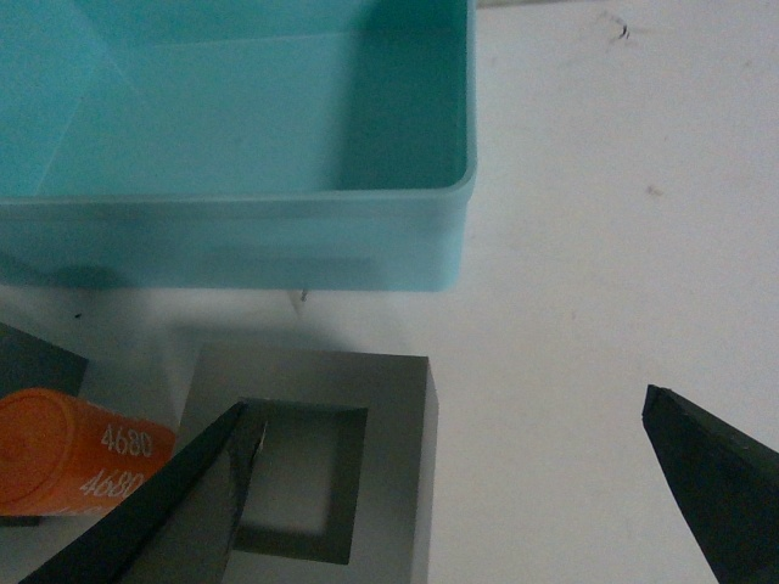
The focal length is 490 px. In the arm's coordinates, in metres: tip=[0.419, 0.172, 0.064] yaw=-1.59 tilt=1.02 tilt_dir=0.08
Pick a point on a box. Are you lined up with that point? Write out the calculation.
Box: pixel (192, 142)
Where the gripper would land if it went straight down: (453, 490)
Error right in the image ≈ -0.177 m
Error up in the image ≈ 0.237 m
Image right, in the arm's axes = (cos(yaw), sin(yaw)) = (cos(-1.59), sin(-1.59)) = (-0.019, -1.000)
Image up, in the arm's axes = (-sin(yaw), cos(yaw)) = (1.000, -0.019)
Move = error right × image right + error up × image up = -0.177 × (-0.019, -1.000) + 0.237 × (1.000, -0.019) = (0.240, 0.172) m
Target = tip + move = (0.419, 0.172) + (0.240, 0.172) = (0.659, 0.344) m
Length of the move = √(0.240² + 0.172²) = 0.295 m
Lined up (within 0.02 m)? 0.295 ≥ 0.02, so no
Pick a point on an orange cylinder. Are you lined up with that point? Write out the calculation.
Orange cylinder: pixel (74, 456)
Where the gripper would land if it went straight down: (453, 490)
Error right in the image ≈ -0.138 m
Error up in the image ≈ 0.003 m
Image right, in the arm's axes = (cos(yaw), sin(yaw)) = (cos(-1.59), sin(-1.59)) = (-0.019, -1.000)
Image up, in the arm's axes = (-sin(yaw), cos(yaw)) = (1.000, -0.019)
Move = error right × image right + error up × image up = -0.138 × (-0.019, -1.000) + 0.003 × (1.000, -0.019) = (0.006, 0.138) m
Target = tip + move = (0.419, 0.172) + (0.006, 0.138) = (0.425, 0.310) m
Length of the move = √(0.006² + 0.138²) = 0.138 m
Lined up (within 0.02 m)? 0.138 ≥ 0.02, so no
